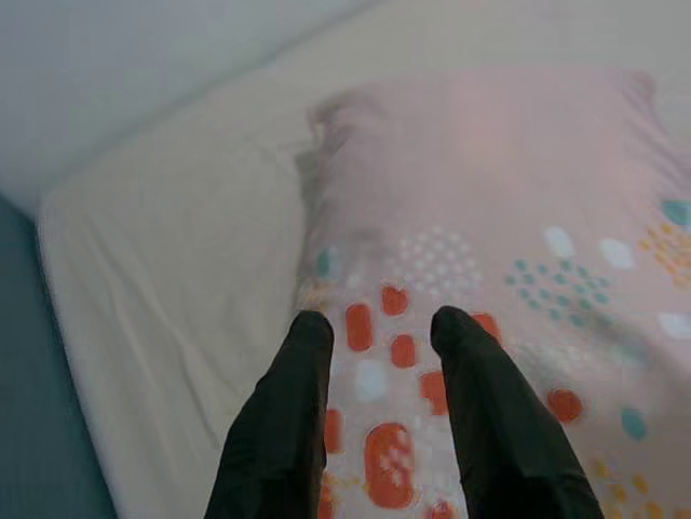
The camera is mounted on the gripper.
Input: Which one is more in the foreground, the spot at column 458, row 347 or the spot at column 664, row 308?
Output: Of the spot at column 458, row 347 and the spot at column 664, row 308, the one in front from the camera's view is the spot at column 458, row 347.
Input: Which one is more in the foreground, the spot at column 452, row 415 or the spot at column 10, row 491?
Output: Of the spot at column 452, row 415 and the spot at column 10, row 491, the one in front from the camera's view is the spot at column 452, row 415.
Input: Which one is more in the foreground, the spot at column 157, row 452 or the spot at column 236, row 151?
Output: Of the spot at column 157, row 452 and the spot at column 236, row 151, the one in front from the camera's view is the spot at column 157, row 452.
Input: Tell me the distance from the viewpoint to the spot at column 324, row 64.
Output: The estimated depth of the spot at column 324, row 64 from the camera is 837 millimeters.
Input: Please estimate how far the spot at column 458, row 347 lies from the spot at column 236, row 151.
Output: Taking depth into account, the spot at column 458, row 347 and the spot at column 236, row 151 are 698 millimeters apart.
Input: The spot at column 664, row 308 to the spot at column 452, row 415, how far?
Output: The real-world distance between the spot at column 664, row 308 and the spot at column 452, row 415 is approximately 255 millimeters.
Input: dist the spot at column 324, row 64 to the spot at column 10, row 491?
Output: The distance separating the spot at column 324, row 64 and the spot at column 10, row 491 is roughly 771 millimeters.
